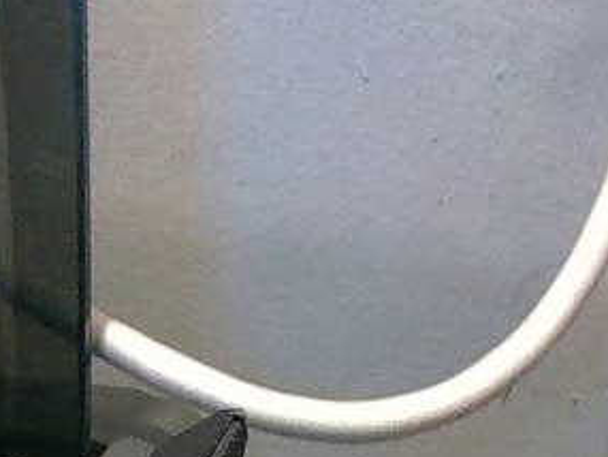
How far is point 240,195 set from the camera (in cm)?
49.1

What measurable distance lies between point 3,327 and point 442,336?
0.251 meters

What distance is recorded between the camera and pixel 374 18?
0.467 m

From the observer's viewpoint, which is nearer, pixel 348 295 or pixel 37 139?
pixel 37 139

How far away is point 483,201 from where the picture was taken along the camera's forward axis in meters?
0.484

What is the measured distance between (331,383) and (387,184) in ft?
0.395

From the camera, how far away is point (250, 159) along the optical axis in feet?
1.599

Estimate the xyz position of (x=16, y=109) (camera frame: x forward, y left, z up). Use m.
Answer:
(0.332, 0.106, 0.043)

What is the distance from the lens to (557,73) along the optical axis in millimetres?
466

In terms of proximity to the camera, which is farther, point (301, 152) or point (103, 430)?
point (301, 152)

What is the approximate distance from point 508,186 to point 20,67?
268 mm

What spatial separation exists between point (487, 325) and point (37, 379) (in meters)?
0.259

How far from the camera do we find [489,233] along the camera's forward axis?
48.6 cm

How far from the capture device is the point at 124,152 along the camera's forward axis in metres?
0.484

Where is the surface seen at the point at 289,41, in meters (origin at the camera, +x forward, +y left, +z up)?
(0.471, 0.007, 0.098)

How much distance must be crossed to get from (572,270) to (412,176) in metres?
0.142

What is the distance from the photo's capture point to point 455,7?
46.3 cm

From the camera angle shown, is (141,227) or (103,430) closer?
(103,430)

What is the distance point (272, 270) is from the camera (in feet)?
1.634

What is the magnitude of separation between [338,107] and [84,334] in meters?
0.206

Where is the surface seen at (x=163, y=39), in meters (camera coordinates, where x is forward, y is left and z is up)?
(0.473, 0.073, 0.098)
